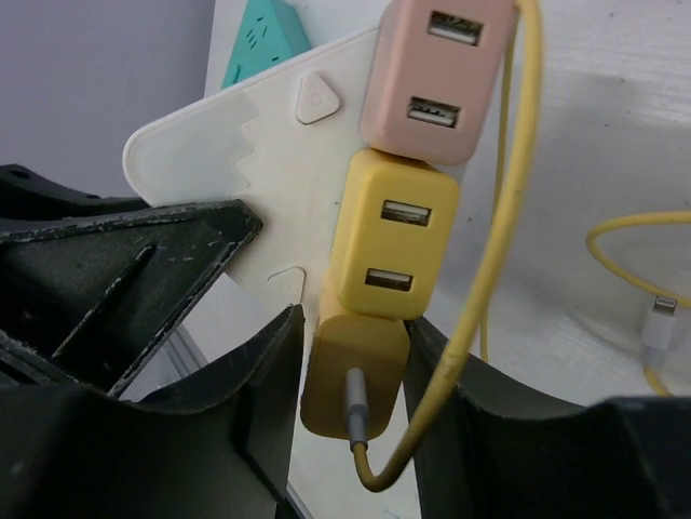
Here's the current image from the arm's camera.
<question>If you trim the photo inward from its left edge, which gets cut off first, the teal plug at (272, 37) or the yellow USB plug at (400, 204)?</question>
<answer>the teal plug</answer>
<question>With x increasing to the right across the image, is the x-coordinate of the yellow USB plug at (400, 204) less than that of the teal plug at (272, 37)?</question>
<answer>no</answer>
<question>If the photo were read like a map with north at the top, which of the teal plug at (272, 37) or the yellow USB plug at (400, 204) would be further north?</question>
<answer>the teal plug</answer>
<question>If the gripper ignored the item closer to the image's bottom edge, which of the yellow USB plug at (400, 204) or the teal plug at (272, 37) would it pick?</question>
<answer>the teal plug</answer>
